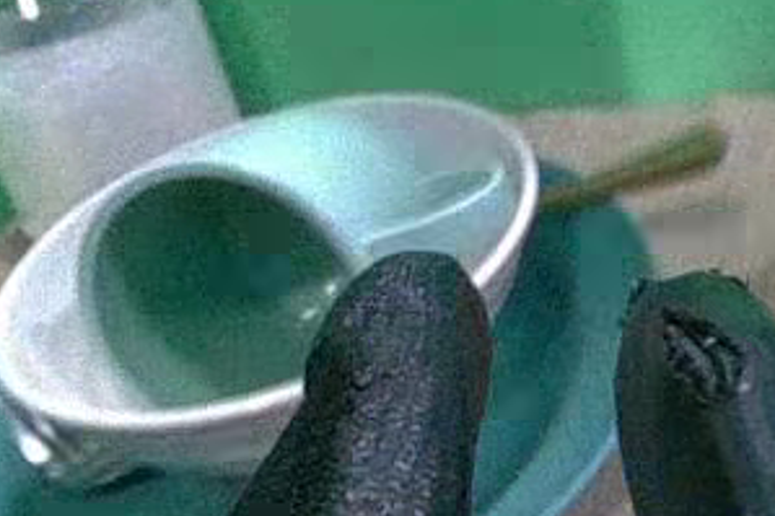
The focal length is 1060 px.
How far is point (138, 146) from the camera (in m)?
0.420
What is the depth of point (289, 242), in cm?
27.1
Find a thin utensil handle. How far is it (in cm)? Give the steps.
Location: (695, 149)
Opposite edges: (554, 211), (723, 138)
Span in pixels = √((723 - 554)² + (211 - 138)²) = 184 px
True span ≈ 5.8 cm
Depth = focal length · true span / span in pixels = 1060 · 5.8 / 184 = 33.4 cm
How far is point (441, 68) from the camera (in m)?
0.461
